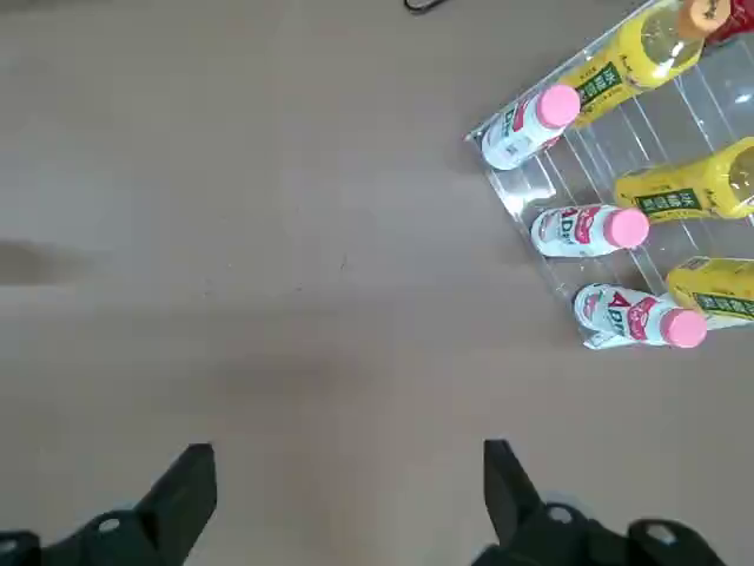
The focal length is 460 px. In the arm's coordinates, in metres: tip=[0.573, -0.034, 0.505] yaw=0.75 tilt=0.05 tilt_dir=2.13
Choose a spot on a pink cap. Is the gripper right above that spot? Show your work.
Pink cap: at (559, 106)
Spot straight below the gripper: (370, 300)
Error right in the picture: about 0.189 m
Error up in the picture: about 0.207 m
Picture right, in the arm's axes = (cos(yaw), sin(yaw)) = (cos(0.75), sin(0.75)) = (0.732, 0.682)
Picture up, in the arm's axes = (-sin(yaw), cos(yaw)) = (-0.682, 0.732)
Move = error right * picture right + error up * picture up = 0.189 * (0.732, 0.682) + 0.207 * (-0.682, 0.732) = (-0.003, 0.280) m
Goal = tip + move = (0.573, -0.034) + (-0.003, 0.280) = (0.570, 0.246) m
Distance to move = sqrt((-0.003)^2 + 0.280^2) = 0.280 m
Lined up (within 0.02 m)? 0.280 >= 0.02, so no
